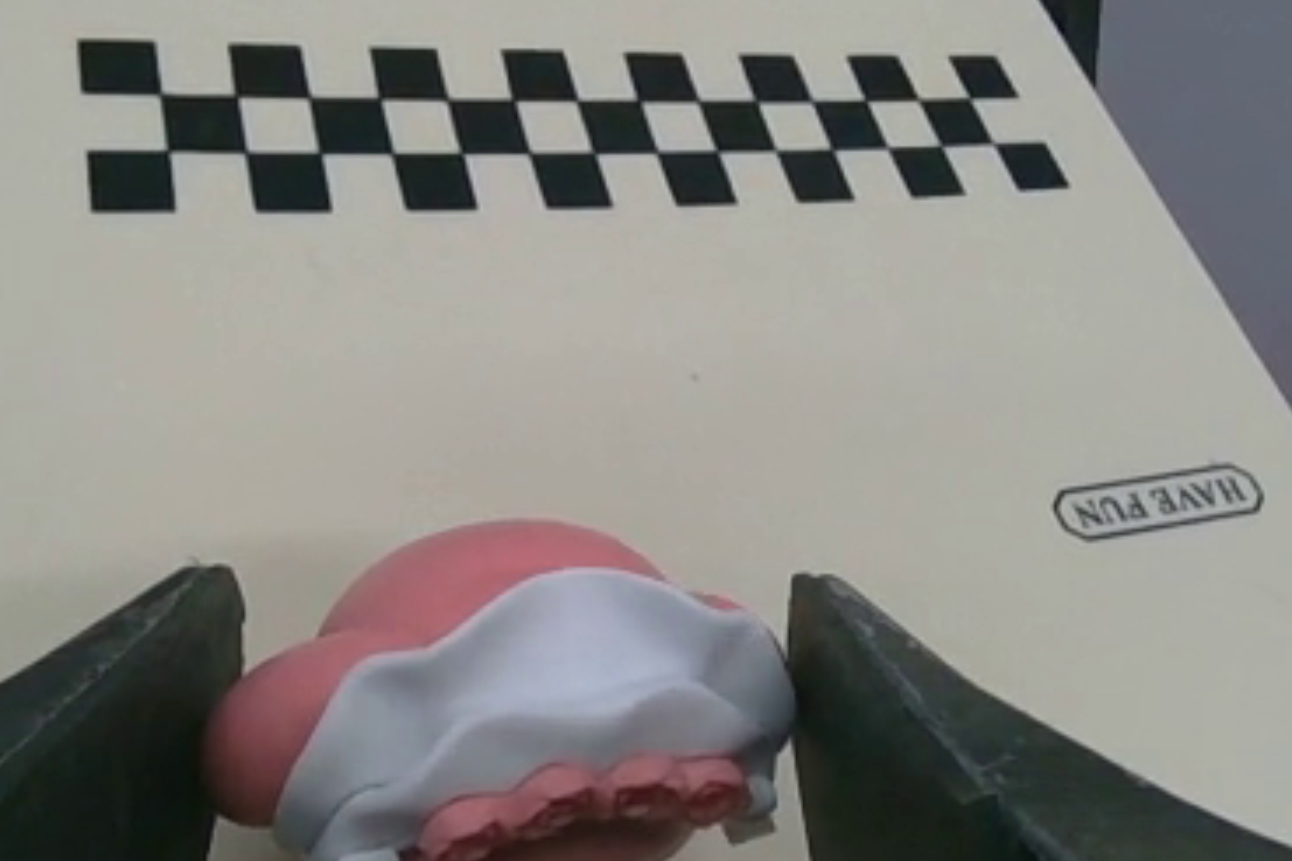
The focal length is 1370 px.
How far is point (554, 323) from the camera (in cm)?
21.7
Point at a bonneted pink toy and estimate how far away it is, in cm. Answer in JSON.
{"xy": [512, 722], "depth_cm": 11.1}
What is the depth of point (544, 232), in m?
0.23
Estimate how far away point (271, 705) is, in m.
0.12
